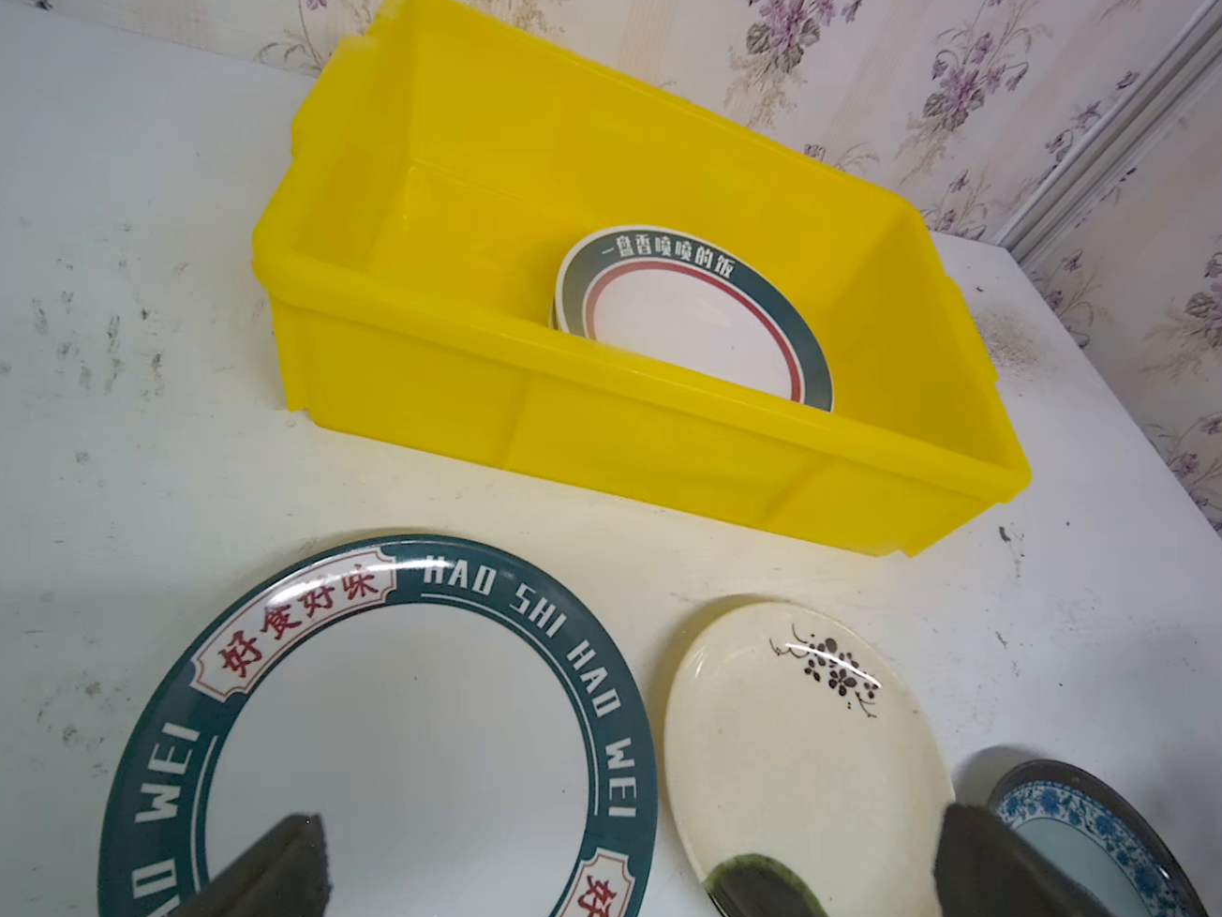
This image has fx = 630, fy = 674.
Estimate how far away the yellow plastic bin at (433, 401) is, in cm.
28.0
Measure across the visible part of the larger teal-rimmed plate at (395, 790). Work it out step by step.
Actual size ≈ 18.0 cm
Edge pixels: (109, 795), (656, 795)
Size in the image = 656 − 109 = 547 px
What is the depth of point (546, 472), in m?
0.324
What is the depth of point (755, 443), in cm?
29.6
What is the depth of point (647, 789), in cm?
25.2
